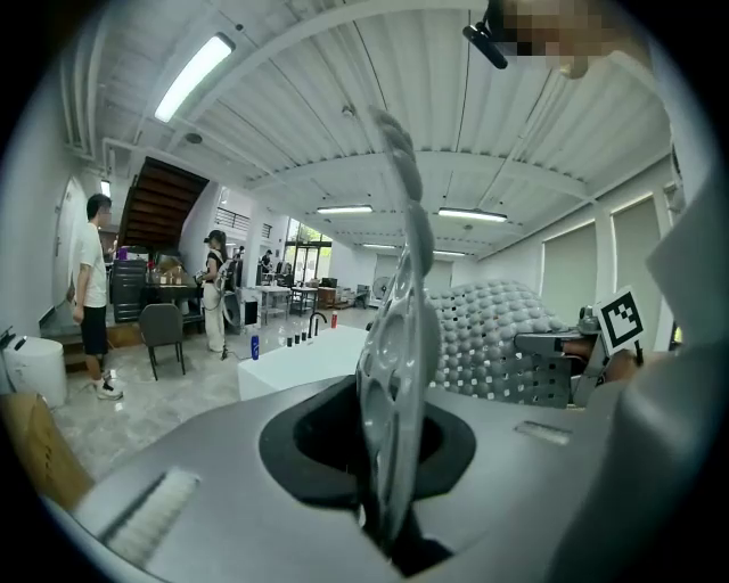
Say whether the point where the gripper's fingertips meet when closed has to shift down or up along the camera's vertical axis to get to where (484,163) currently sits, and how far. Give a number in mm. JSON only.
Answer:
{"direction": "up", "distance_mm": 1559}

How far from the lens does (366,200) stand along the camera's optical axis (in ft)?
11.006

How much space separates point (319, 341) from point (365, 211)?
8.230 ft

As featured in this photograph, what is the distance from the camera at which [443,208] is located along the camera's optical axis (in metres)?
2.570

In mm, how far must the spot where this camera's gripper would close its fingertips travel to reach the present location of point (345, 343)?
1606

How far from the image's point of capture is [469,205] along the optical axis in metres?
2.731

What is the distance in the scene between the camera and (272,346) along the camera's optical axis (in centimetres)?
239.8

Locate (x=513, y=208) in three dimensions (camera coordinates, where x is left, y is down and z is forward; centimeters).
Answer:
(-278.8, -151.9, 243.1)

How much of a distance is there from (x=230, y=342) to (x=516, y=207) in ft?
17.525

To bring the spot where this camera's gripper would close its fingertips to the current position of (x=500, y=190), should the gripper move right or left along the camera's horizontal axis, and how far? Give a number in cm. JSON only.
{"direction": "right", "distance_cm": 213.8}

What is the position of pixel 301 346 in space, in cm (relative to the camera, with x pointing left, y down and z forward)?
(53.3, 48.6, 139.3)

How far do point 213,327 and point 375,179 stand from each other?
3.255m

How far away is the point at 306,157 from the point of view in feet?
6.821

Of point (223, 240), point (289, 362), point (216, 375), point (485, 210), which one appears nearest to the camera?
point (289, 362)

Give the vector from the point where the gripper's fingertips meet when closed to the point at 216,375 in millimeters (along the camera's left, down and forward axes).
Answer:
(1560, 851, 1280)

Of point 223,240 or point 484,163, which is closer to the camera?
point 484,163

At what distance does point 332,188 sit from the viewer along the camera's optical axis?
2.944 m

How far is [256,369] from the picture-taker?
0.929m

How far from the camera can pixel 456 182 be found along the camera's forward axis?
7.163 ft

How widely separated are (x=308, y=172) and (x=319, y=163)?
224mm

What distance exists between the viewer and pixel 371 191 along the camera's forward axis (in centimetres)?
294.7

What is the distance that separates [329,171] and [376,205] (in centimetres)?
156.9

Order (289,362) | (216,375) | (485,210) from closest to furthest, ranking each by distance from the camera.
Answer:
1. (289,362)
2. (216,375)
3. (485,210)

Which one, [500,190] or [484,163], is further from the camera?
[500,190]

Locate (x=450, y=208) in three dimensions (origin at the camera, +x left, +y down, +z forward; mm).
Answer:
(-1453, -1361, 2543)

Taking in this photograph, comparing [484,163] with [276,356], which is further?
[484,163]

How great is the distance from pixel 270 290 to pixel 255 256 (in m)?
0.768
